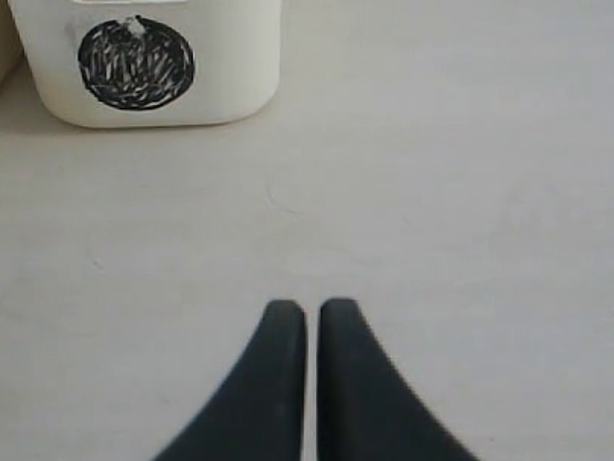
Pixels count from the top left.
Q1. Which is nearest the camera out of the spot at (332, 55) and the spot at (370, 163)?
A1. the spot at (370, 163)

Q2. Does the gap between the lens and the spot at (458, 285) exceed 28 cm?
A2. yes

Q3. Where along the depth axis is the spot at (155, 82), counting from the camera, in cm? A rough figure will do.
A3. about 45 cm

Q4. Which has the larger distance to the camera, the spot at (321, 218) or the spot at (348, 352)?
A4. the spot at (321, 218)

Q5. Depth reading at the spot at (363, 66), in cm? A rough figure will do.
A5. about 54 cm

